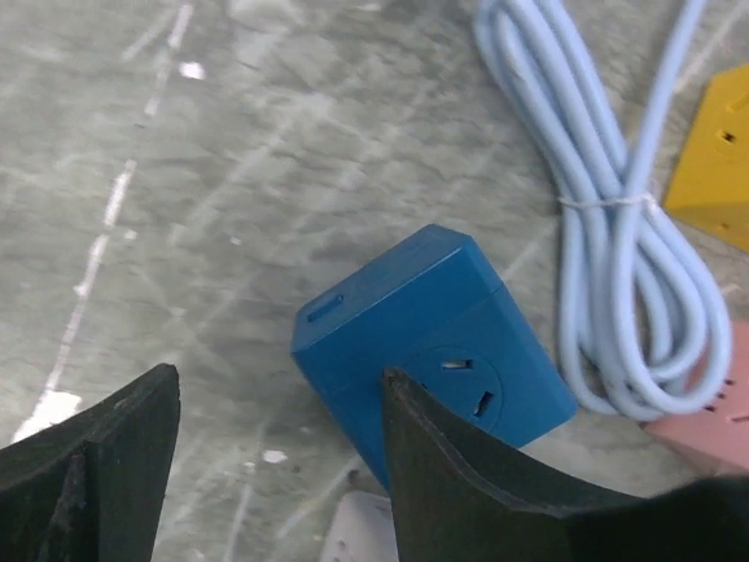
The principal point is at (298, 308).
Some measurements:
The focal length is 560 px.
From the spot where the gripper fingertips meet, where is the plug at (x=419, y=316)? I want three numbers in cm, along the camera axes x right, y down, z forward.
Answer: (3.9, -1.6, 0.5)
